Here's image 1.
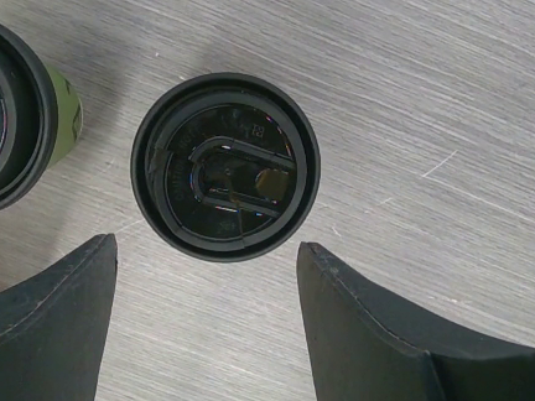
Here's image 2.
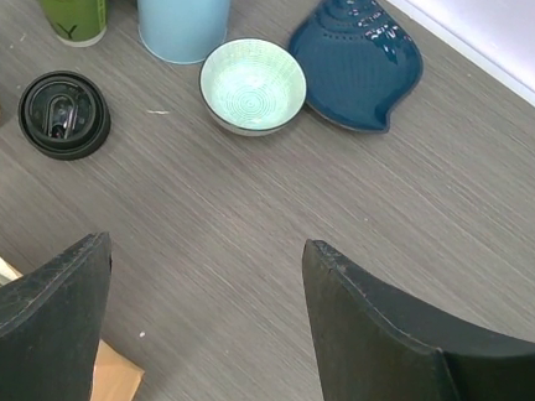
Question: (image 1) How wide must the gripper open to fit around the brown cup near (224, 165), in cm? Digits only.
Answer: 8.6

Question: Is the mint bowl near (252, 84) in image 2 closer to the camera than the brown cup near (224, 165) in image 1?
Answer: no

